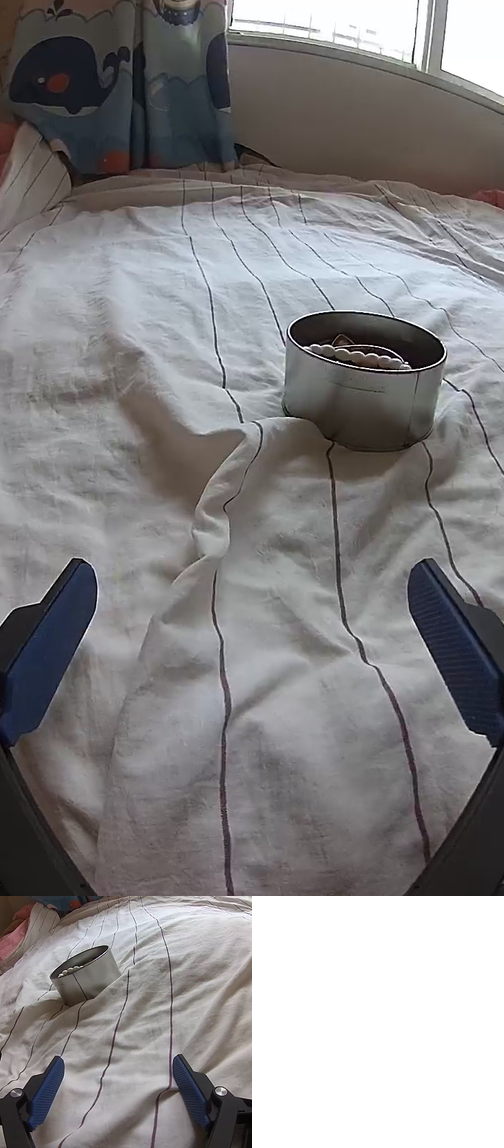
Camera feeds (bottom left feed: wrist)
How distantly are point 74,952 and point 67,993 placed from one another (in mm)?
202

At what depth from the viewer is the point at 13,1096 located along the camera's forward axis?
64 mm

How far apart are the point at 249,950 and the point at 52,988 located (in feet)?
1.081

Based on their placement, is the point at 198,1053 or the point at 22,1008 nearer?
the point at 198,1053

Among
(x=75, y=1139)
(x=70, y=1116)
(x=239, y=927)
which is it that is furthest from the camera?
(x=239, y=927)

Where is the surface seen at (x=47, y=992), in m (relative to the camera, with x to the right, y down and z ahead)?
(-0.136, -0.050, 0.273)

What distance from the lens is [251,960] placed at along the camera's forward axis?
0.527 ft

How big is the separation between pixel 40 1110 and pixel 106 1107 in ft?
0.154

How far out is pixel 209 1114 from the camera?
2.48 inches

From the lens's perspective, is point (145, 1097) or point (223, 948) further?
point (223, 948)

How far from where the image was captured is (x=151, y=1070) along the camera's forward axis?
0.405ft

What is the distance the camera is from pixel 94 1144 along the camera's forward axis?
75mm

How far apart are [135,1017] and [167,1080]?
8.5 centimetres

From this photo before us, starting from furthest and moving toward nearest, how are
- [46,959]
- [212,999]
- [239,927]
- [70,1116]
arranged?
1. [46,959]
2. [239,927]
3. [212,999]
4. [70,1116]

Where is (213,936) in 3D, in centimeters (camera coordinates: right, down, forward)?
(14.1, -13.3, 21.9)

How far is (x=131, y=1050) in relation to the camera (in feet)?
0.495

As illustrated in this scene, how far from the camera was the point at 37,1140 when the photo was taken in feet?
0.276

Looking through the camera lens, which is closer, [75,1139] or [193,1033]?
[75,1139]

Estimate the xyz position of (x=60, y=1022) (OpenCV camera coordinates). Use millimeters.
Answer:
(-78, 1, 194)

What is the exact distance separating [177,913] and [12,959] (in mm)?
639

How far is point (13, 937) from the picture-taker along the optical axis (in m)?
0.540

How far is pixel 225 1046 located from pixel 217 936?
0.199 metres

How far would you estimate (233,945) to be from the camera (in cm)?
19.2
